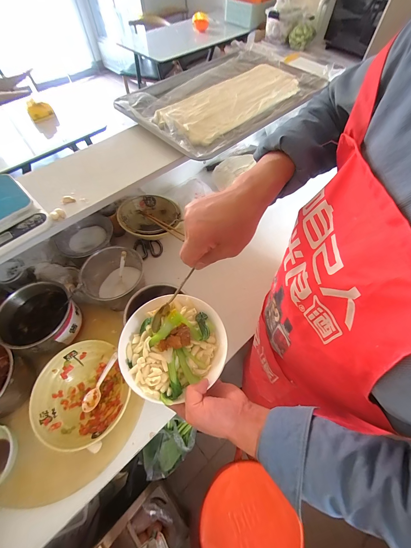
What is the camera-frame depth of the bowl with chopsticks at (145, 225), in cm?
75.8
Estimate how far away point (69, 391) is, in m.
0.464
